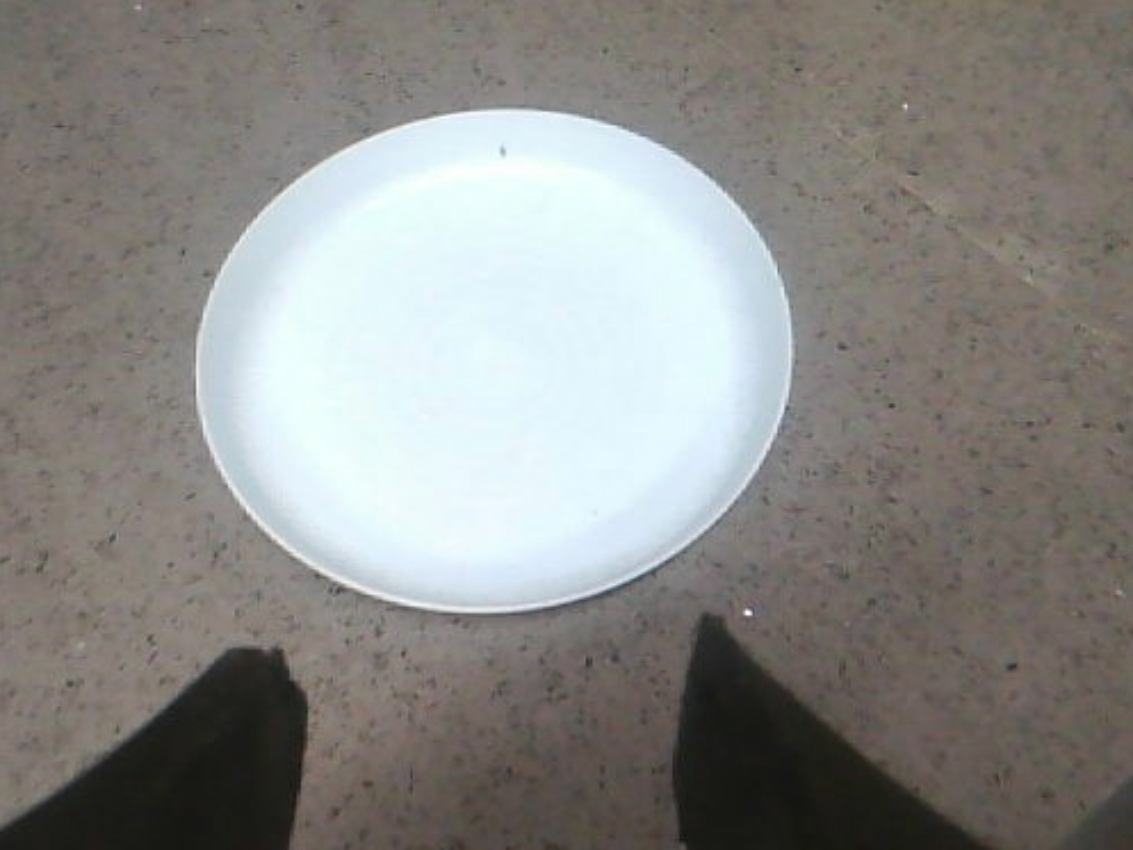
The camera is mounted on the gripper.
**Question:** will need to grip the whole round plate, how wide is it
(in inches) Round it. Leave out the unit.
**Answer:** 7

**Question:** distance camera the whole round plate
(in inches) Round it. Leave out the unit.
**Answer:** 14

